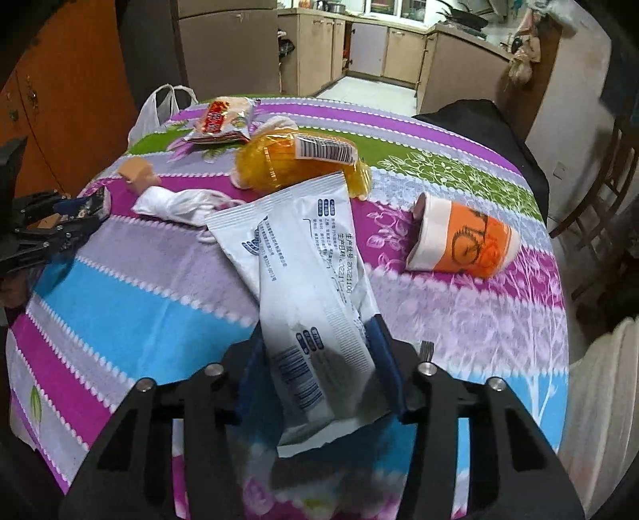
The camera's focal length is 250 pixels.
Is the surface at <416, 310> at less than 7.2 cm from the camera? No
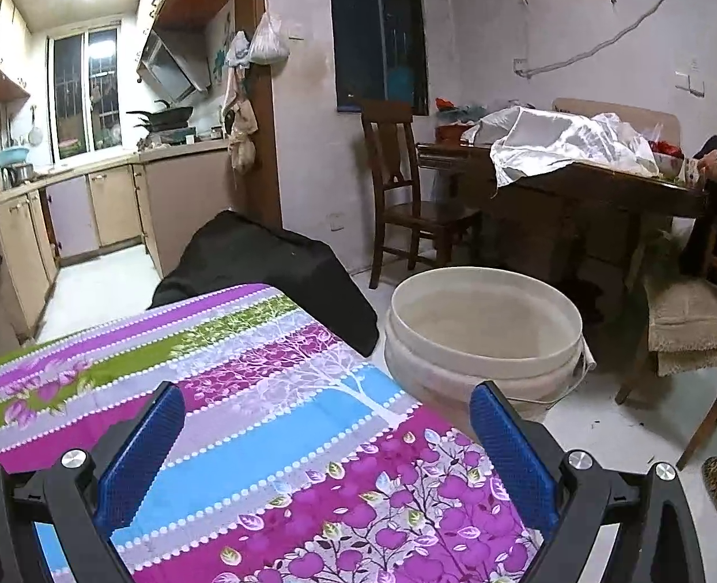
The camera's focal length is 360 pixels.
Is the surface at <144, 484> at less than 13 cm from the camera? Yes
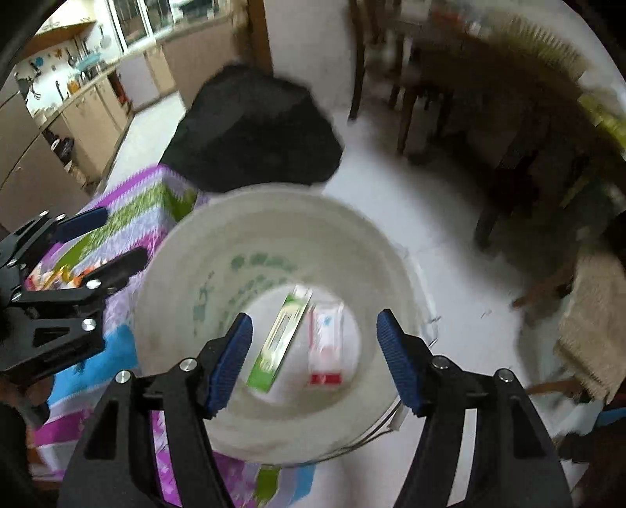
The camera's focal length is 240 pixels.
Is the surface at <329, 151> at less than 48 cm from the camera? No
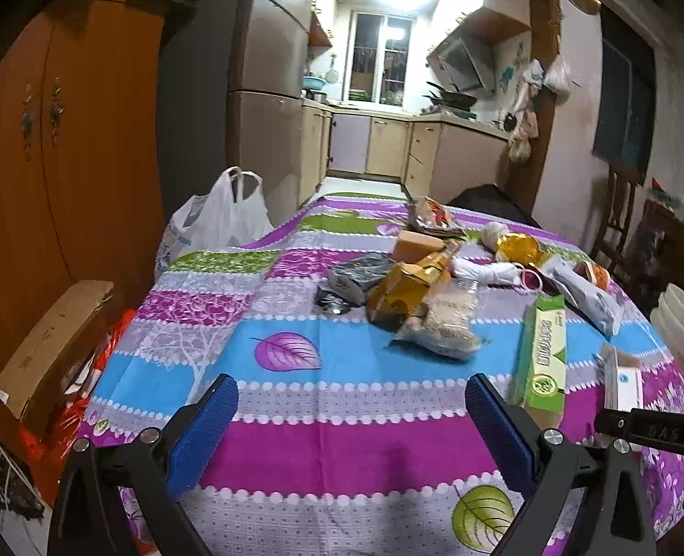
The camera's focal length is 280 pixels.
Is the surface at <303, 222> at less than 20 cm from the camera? No
